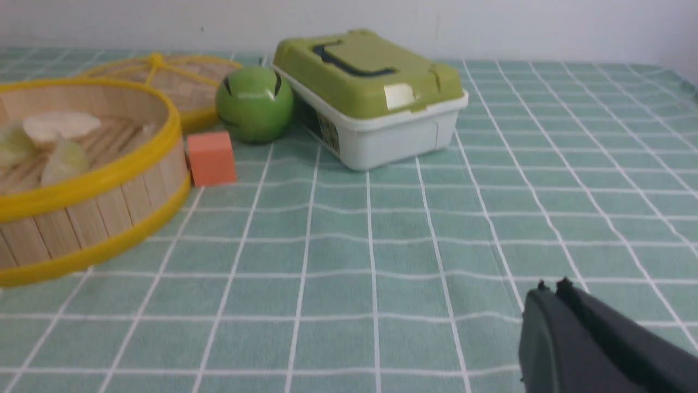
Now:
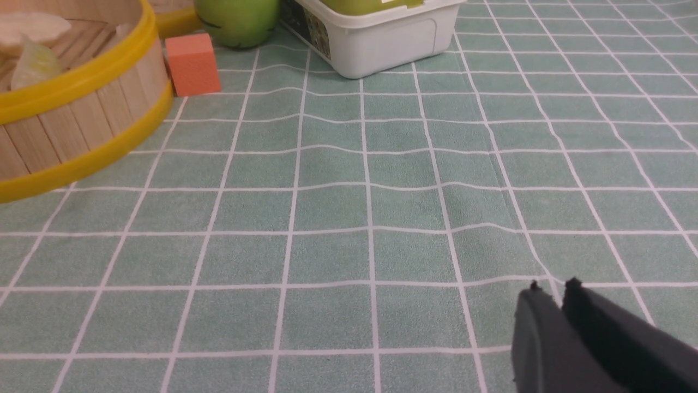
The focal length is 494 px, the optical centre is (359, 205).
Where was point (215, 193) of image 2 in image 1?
[226, 279]
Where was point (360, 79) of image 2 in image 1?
[366, 172]
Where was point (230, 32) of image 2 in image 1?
[247, 130]
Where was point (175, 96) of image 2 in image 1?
[193, 186]
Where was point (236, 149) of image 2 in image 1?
[248, 237]
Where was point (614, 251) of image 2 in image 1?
hidden
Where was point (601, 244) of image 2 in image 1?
hidden
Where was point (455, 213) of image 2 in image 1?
[458, 301]
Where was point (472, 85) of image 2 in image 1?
[472, 179]
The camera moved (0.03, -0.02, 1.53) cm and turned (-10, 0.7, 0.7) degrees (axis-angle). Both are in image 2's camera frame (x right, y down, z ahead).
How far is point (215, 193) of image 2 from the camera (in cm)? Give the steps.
Same point in image 1: (226, 279)
Lens distortion: small
Without the rotation = (226, 279) rotated by (10, -0.7, -0.7) degrees = (221, 194)
Shift in x = 221 − 215 = 6 px, too small to triangulate
Estimated depth ≈ 32.1 cm
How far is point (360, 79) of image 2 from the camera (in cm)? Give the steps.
Same point in image 1: (366, 172)
Lens distortion: small
Without the rotation = (366, 172) rotated by (10, -0.7, -0.7) degrees = (359, 83)
Shift in y = 83 − 79 = 4 px, too small to triangulate
Estimated depth ≈ 43.0 cm
